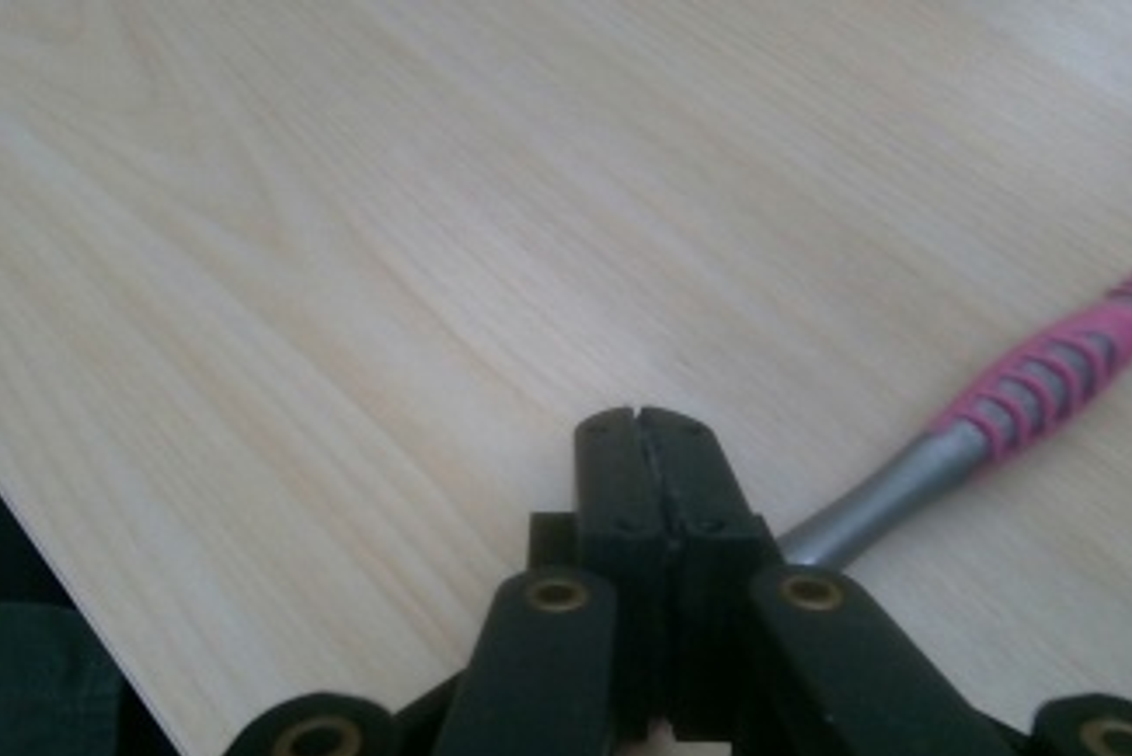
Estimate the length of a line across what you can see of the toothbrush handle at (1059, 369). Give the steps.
True span ≈ 1.3 cm
Opposite edges: (1035, 336), (1084, 403)
Span in pixels = √((1084 - 1035)² + (403 - 336)²) = 83 px
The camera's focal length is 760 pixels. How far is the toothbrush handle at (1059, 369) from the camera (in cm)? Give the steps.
Distance from the camera = focal length · true span / span in pixels = 760 · 1.3 / 83 = 11.9 cm
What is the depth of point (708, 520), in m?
0.077
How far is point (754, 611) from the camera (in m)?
0.069
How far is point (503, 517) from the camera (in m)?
0.118
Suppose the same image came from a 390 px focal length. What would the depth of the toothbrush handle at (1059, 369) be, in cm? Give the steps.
Distance from the camera = focal length · true span / span in pixels = 390 · 1.3 / 83 = 6.1 cm
